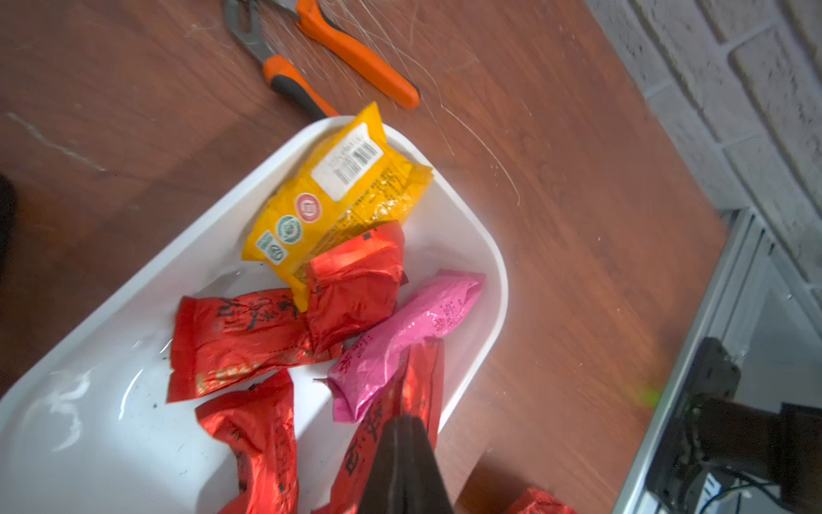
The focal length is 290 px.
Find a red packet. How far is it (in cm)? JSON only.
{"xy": [355, 275], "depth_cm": 15.6}
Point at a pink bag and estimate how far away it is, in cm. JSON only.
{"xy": [441, 302], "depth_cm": 18.0}
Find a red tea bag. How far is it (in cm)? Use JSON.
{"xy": [241, 338], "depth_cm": 17.3}
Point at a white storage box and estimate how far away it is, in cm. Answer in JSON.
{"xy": [101, 450], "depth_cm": 16.3}
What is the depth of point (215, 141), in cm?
20.1
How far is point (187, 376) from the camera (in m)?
0.163
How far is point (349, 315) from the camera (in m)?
0.168
